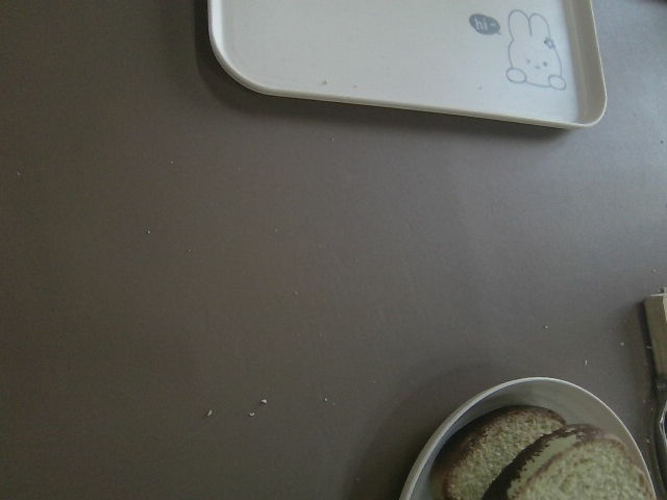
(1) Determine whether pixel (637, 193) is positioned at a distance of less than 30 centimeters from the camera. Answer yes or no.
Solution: no
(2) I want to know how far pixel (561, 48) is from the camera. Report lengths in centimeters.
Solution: Pixel (561, 48) sits about 38.7 centimeters away.
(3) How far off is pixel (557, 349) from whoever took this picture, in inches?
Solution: 13.4 inches or so.
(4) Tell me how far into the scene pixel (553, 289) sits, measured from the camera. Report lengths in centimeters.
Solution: 34.7 centimeters, roughly.
